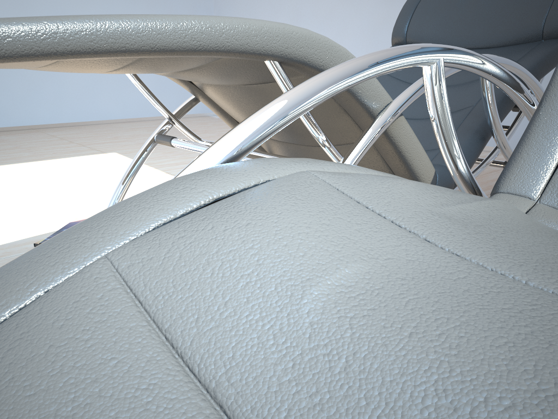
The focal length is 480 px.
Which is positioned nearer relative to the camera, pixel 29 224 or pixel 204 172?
pixel 204 172

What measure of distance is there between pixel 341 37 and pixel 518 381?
4.83 meters

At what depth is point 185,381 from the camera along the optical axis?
0.79 ft

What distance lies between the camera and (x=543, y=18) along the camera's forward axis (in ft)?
5.52

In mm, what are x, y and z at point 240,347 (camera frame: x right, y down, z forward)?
(-20, 71, 247)

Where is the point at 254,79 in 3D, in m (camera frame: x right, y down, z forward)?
(-0.05, -0.28, 1.06)

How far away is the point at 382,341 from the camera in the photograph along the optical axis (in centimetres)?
23

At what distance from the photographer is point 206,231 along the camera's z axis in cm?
32

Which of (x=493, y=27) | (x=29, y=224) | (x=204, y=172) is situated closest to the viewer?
(x=204, y=172)

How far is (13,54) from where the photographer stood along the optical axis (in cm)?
61

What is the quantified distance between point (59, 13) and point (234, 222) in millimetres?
5515

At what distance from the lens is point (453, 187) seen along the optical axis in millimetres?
1343

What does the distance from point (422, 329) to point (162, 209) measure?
212 mm

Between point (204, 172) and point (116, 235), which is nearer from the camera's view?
point (116, 235)

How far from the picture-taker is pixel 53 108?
511cm

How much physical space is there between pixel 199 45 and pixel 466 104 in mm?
1091

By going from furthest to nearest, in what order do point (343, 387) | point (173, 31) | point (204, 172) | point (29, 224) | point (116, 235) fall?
point (29, 224)
point (173, 31)
point (204, 172)
point (116, 235)
point (343, 387)

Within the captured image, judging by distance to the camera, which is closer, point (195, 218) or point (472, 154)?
point (195, 218)

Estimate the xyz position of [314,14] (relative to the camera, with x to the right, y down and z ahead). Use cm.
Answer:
(36, -197, 488)

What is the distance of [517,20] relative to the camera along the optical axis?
1.76 metres

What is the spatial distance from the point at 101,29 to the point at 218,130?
4403 mm

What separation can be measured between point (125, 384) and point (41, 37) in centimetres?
54

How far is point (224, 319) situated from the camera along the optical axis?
0.26 meters
